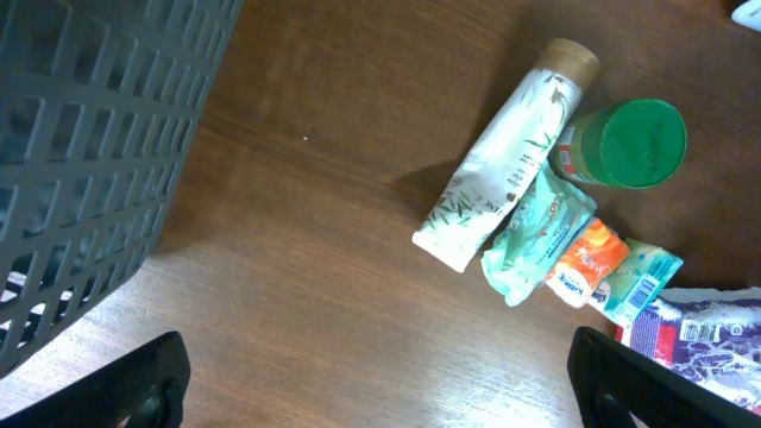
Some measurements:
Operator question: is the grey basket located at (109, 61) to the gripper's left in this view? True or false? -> True.
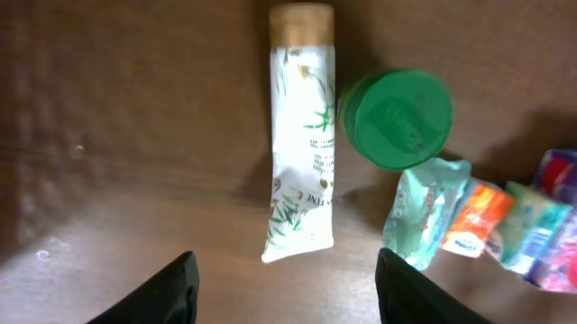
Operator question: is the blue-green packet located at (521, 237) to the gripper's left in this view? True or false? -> False.
